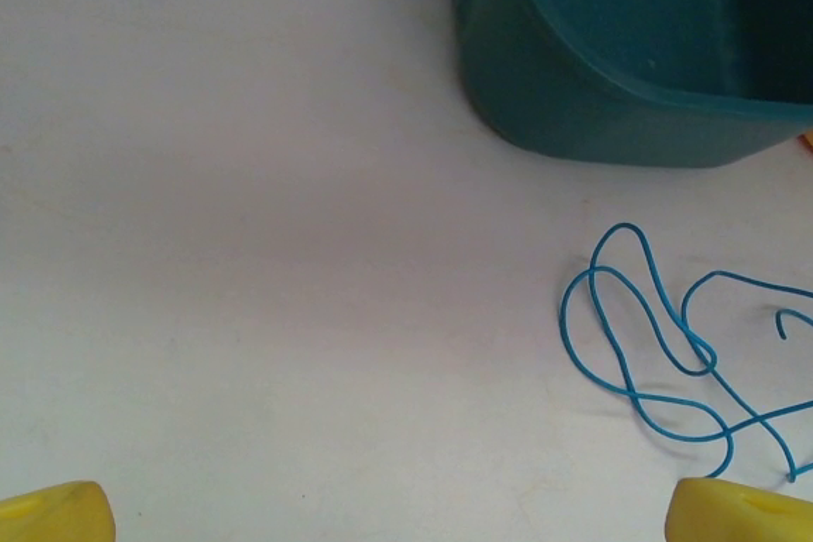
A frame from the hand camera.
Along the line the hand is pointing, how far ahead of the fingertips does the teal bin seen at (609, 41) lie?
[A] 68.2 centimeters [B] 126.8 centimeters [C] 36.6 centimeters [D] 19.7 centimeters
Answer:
D
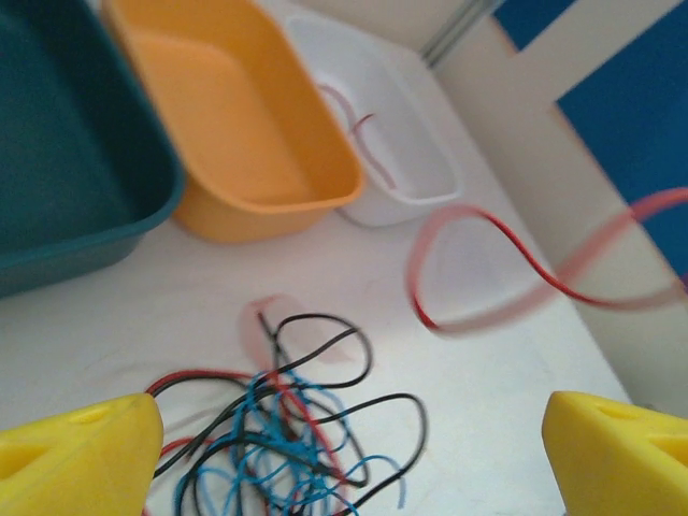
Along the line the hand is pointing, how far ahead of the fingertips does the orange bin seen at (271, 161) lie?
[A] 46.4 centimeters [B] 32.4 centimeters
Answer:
B
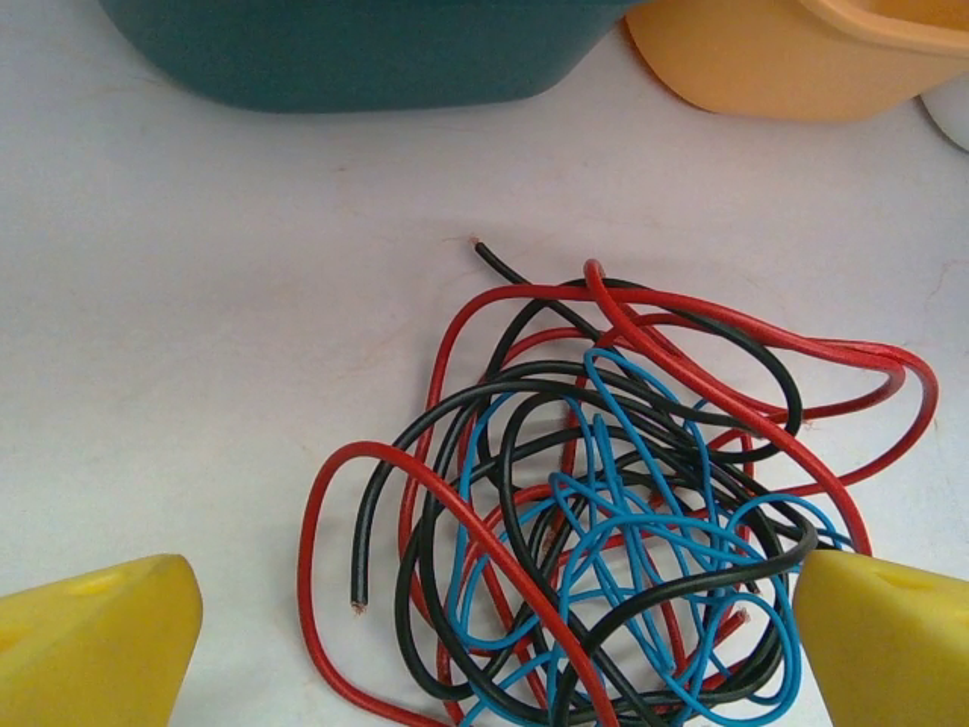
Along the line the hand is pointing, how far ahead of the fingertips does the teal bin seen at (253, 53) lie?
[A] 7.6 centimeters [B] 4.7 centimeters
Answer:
A
